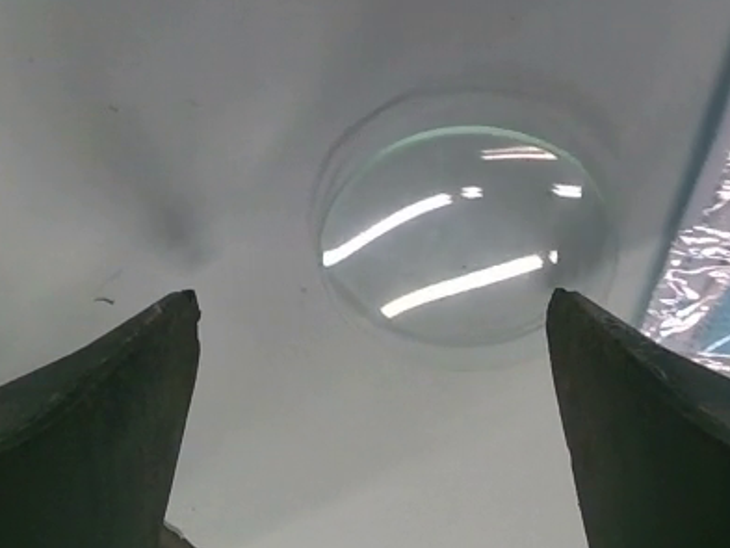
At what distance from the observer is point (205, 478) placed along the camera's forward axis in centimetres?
20.6

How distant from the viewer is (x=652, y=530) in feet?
0.311

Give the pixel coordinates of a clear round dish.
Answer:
[461, 218]

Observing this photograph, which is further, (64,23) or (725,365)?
(725,365)

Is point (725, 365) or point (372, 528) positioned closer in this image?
point (725, 365)

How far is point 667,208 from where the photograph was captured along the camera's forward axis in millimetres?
141

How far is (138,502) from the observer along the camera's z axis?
117mm

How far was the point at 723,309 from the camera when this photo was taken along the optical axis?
155 mm

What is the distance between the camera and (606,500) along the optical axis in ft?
0.374

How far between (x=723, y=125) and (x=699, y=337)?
0.170 ft

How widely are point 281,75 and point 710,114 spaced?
79 millimetres

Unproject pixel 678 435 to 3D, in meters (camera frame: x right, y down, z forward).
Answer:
(0.037, 0.019, 0.086)

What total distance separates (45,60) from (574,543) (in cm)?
18.4

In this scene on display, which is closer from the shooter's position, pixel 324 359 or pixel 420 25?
pixel 420 25

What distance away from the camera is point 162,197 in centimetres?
15.0

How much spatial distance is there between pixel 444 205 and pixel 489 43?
0.034 metres

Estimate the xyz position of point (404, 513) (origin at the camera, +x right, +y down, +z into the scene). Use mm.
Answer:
(11, 67, 207)

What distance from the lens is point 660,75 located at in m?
0.125
